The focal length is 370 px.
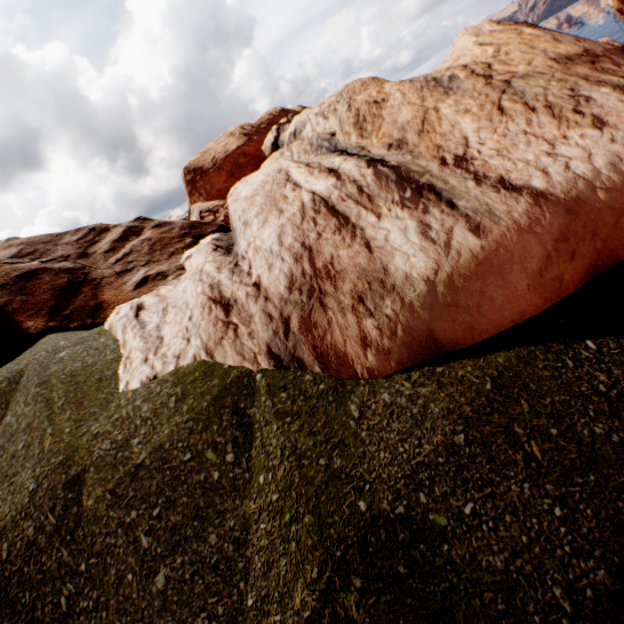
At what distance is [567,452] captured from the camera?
2.64 m

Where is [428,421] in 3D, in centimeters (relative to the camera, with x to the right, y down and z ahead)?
(95, 88, 296)

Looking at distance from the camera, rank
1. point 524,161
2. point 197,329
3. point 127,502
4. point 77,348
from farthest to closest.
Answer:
point 77,348 > point 197,329 > point 524,161 > point 127,502

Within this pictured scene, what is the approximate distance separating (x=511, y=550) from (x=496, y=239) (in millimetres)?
2467

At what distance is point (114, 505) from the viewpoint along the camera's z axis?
3.34 meters

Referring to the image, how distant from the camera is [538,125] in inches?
145

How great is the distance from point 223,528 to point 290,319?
188 centimetres

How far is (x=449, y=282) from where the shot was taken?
3317 mm

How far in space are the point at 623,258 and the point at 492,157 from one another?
5.32ft

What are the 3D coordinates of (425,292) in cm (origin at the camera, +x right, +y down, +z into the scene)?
(106, -19, 335)

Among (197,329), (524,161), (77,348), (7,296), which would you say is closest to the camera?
(524,161)

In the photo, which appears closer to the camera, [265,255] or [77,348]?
[265,255]

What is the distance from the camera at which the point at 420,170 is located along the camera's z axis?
3.99m

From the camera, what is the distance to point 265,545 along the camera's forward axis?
9.47ft

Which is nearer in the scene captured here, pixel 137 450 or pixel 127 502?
pixel 127 502

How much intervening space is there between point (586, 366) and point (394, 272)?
5.84ft

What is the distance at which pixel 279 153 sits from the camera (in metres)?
6.52

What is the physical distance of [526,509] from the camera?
2.51 m

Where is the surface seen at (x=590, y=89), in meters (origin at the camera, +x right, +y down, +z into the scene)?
(2.97, -2.38, 3.65)

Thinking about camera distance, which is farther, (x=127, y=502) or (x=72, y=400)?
(x=72, y=400)

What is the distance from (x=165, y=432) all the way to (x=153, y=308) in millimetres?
2128

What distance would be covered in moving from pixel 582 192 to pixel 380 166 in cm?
206

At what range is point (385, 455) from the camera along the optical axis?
2.90m
